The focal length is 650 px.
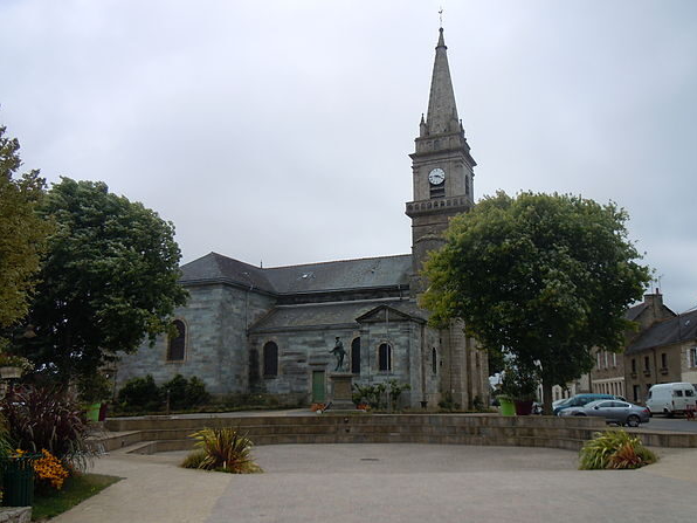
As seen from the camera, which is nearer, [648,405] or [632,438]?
[632,438]

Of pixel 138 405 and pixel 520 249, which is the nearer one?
pixel 520 249

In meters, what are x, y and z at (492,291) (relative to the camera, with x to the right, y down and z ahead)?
(5.89, 1.24, 26.52)

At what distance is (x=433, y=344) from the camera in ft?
133

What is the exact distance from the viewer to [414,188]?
47716 millimetres

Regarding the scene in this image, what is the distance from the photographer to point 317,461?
17.7 meters

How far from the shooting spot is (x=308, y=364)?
41.9m

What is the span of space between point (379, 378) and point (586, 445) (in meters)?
23.3

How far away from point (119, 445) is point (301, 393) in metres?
24.4

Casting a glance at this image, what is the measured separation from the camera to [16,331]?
78.6ft

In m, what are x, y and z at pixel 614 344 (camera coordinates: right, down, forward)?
(10.96, 3.42, 26.78)

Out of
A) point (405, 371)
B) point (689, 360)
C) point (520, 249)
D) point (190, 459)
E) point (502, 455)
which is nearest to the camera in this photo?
point (190, 459)

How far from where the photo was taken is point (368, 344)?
3815 cm

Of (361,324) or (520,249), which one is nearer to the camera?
(520,249)

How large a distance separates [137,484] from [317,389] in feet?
99.8

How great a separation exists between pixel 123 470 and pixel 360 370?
26.9 meters

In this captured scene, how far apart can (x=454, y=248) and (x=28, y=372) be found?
17639 millimetres

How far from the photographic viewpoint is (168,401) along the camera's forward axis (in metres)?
37.9

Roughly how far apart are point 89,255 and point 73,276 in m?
0.97

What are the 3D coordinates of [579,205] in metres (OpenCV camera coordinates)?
(9.50, -2.31, 26.73)

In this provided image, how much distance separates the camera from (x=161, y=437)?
20.9 m

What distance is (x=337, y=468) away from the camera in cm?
1593

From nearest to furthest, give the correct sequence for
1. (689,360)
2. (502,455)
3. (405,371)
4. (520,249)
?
(502,455)
(520,249)
(405,371)
(689,360)
